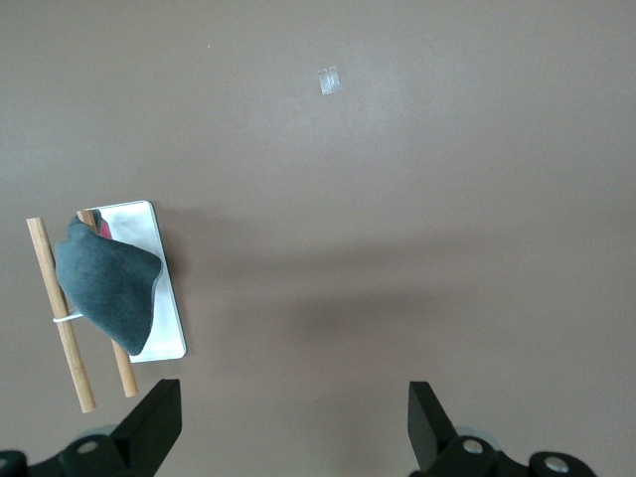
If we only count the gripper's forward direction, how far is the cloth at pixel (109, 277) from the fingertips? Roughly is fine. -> 27cm in the pointing direction.
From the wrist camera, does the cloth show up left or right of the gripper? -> left
